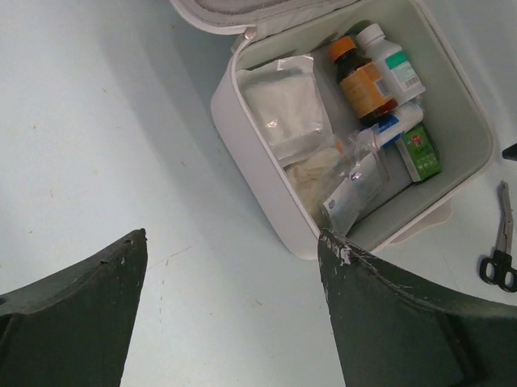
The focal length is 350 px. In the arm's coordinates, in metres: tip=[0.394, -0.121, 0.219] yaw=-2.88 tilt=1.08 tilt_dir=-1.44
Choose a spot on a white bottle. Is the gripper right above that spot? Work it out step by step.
White bottle: at (383, 52)
Where the gripper would land: (183, 252)
Offset right in the image ≈ 0.220 m
Offset up in the image ≈ 0.229 m
Image right, in the arm's axes = (cos(yaw), sin(yaw)) = (cos(-2.88), sin(-2.88)) = (-0.966, -0.259)
Image up, in the arm's axes = (-sin(yaw), cos(yaw)) = (0.259, -0.966)
Move = offset right * image right + offset up * image up = 0.220 * (-0.966, -0.259) + 0.229 * (0.259, -0.966) = (-0.153, -0.278) m
New position = tip + move = (0.394, -0.121) + (-0.153, -0.278) = (0.241, -0.399) m
Distance to move = sqrt((-0.153)^2 + (-0.278)^2) = 0.317 m
Lined up (within 0.02 m)? 0.317 >= 0.02, so no
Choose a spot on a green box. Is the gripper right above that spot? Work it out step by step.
Green box: at (414, 144)
Where the gripper would land: (183, 252)
Offset right in the image ≈ 0.269 m
Offset up in the image ≈ 0.128 m
Image right, in the arm's axes = (cos(yaw), sin(yaw)) = (cos(-2.88), sin(-2.88)) = (-0.966, -0.259)
Image up, in the arm's axes = (-sin(yaw), cos(yaw)) = (0.259, -0.966)
Move = offset right * image right + offset up * image up = 0.269 * (-0.966, -0.259) + 0.128 * (0.259, -0.966) = (-0.227, -0.193) m
New position = tip + move = (0.394, -0.121) + (-0.227, -0.193) = (0.167, -0.314) m
Distance to move = sqrt((-0.227)^2 + (-0.193)^2) = 0.298 m
Lined up (within 0.02 m)? 0.298 >= 0.02, so no
